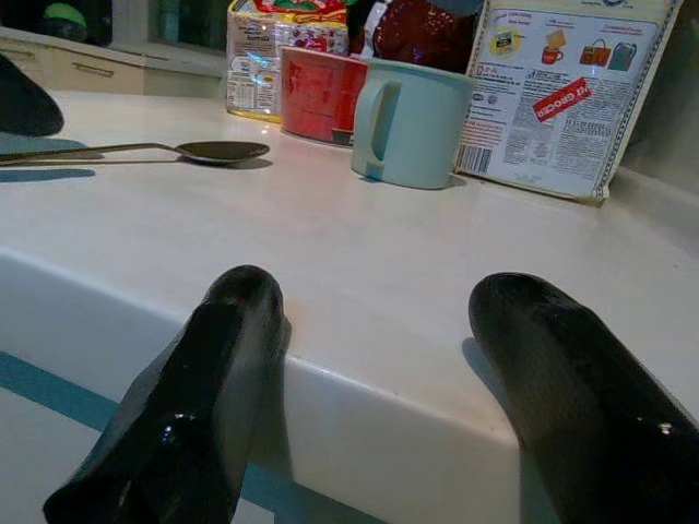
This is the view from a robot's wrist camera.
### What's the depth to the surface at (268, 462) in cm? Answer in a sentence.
The camera's distance to the surface at (268, 462) comes out to 10.7 cm.

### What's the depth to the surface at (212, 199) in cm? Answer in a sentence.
The camera's distance to the surface at (212, 199) comes out to 20.3 cm.

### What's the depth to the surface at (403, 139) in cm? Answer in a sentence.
The camera's distance to the surface at (403, 139) comes out to 30.9 cm.

